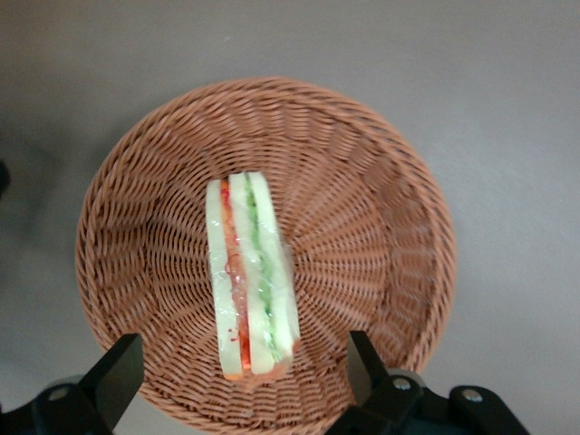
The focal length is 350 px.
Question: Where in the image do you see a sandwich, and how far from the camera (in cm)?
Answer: (249,272), 23 cm

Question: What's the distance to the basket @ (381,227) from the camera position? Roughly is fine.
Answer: About 30 cm from the camera.

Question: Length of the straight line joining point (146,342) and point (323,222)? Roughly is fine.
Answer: Roughly 19 cm in a straight line.

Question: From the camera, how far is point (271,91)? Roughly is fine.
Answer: Approximately 24 cm.

